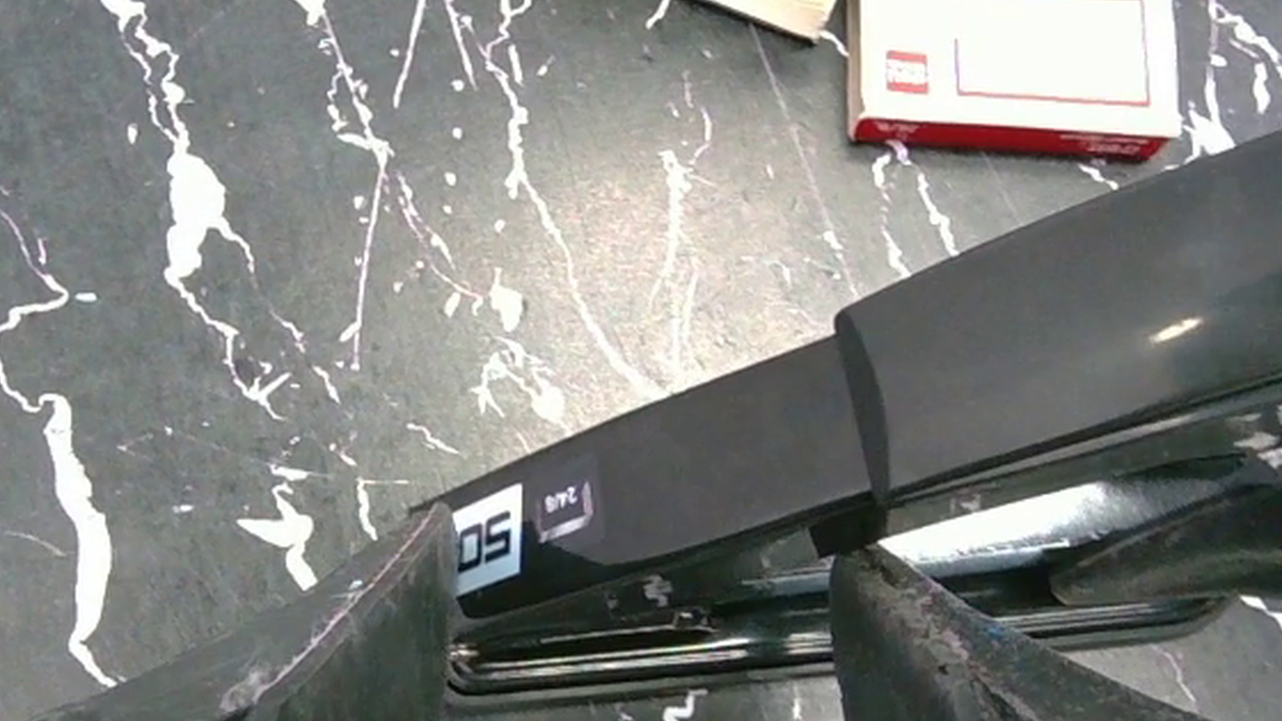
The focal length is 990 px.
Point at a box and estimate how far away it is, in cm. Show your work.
Location: (1008, 56)
Opposite edges: (849, 46), (1176, 68)
Apparent span = √((1176 − 849)² + (68 − 46)²) = 328 px
Actual span ≈ 7.1 cm
Distance from the camera = focal length × actual span ÷ apparent span = 990 × 7.1 ÷ 328 = 21.4 cm
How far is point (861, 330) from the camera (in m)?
0.12
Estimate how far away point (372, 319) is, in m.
0.20
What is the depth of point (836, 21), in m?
0.22
